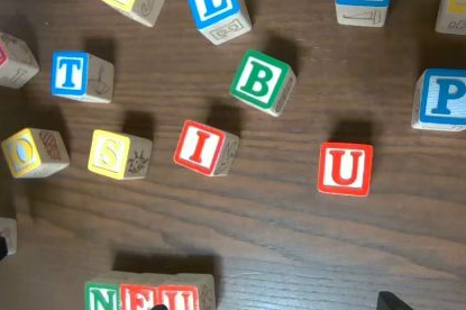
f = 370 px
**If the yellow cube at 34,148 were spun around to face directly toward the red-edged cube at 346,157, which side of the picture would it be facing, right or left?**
right

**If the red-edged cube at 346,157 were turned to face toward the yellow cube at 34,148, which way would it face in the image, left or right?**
left

